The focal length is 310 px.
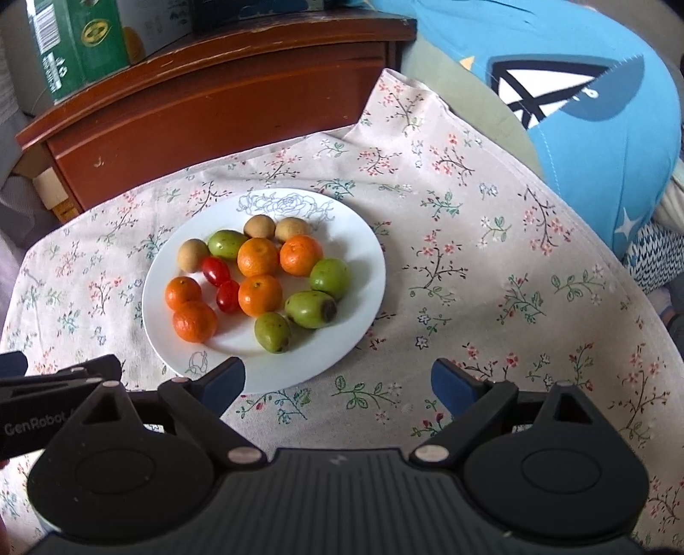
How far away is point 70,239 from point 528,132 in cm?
51.1

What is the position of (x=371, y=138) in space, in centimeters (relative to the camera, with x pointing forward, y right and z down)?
(36.6, 4.3, -18.5)

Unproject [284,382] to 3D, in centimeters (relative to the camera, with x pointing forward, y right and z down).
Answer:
(19.2, -3.3, 6.0)

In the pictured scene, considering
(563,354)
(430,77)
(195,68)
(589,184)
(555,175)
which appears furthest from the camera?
(430,77)

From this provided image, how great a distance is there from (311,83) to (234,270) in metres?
0.233

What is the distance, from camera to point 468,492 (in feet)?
0.147

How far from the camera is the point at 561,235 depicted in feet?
0.608

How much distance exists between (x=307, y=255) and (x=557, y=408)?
19.5 cm

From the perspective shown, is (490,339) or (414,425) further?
(490,339)

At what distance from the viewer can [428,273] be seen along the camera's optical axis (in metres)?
0.256

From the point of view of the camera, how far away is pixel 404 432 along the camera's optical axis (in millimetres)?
181

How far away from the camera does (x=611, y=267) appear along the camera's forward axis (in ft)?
0.518

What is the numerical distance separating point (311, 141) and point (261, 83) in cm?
9.8

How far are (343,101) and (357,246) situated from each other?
20.7 centimetres

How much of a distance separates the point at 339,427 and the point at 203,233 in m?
0.210

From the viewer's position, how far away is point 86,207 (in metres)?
0.319

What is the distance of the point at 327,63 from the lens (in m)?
0.293

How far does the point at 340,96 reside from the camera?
33.2 centimetres

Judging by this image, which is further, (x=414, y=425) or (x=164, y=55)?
(x=164, y=55)

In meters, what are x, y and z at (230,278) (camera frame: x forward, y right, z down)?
(0.249, -0.087, -0.007)

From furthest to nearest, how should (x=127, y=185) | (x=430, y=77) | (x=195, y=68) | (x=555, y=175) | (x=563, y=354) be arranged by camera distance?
(x=127, y=185)
(x=430, y=77)
(x=195, y=68)
(x=563, y=354)
(x=555, y=175)

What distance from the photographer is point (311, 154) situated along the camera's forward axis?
354 millimetres

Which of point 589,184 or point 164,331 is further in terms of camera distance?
point 164,331
